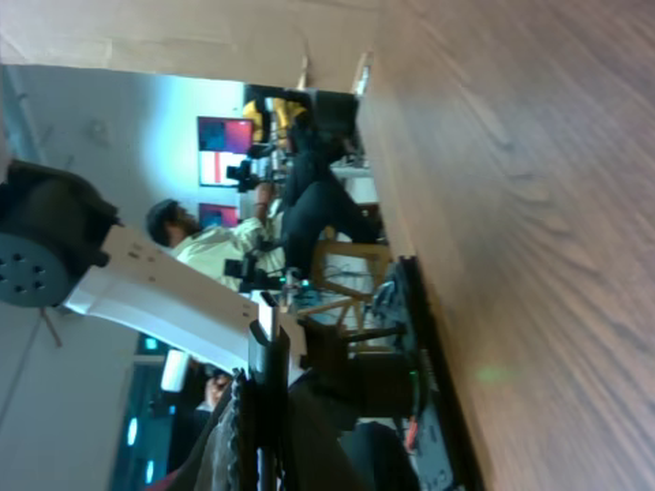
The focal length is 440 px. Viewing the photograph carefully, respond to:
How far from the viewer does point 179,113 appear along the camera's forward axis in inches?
157.82

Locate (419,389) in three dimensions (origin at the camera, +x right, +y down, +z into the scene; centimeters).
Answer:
(8.8, 13.9, 43.9)

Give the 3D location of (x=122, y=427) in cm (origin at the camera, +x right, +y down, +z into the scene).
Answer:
(-209.2, 185.9, 430.9)

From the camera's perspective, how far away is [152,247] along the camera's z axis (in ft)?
1.119

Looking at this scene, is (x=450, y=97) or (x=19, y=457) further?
(x=19, y=457)

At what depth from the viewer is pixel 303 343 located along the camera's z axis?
1.323 ft

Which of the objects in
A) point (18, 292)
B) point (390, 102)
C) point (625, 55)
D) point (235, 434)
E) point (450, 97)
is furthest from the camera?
point (390, 102)

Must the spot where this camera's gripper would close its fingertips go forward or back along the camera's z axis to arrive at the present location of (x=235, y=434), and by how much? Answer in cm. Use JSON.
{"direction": "back", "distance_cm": 2.6}

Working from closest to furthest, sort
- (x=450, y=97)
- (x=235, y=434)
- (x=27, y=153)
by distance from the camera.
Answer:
(x=235, y=434) → (x=450, y=97) → (x=27, y=153)

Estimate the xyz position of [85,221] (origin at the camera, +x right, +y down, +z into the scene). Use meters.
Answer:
(-0.176, -0.017, 0.304)

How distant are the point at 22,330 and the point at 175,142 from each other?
2565mm

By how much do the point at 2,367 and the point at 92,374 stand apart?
0.828 meters

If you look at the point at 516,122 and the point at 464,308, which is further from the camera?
the point at 464,308

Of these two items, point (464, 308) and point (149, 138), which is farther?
point (149, 138)

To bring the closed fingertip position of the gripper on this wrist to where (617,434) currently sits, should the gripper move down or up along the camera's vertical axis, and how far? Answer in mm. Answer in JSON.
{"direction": "down", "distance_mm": 66}

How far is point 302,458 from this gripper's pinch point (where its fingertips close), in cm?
3.2

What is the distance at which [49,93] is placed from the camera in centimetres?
393.9

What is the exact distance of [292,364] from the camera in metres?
0.387

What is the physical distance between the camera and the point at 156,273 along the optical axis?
32.9 centimetres

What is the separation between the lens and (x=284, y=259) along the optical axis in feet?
8.301

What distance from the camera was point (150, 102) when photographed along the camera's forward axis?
3964mm

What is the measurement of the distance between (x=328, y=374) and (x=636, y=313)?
239mm

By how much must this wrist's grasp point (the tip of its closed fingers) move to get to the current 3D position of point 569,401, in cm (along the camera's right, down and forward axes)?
(15.5, 6.0, 18.7)

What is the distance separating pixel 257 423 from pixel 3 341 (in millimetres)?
5097

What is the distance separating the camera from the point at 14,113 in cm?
386.7

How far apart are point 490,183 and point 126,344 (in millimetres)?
5096

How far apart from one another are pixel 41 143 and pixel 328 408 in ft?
15.948
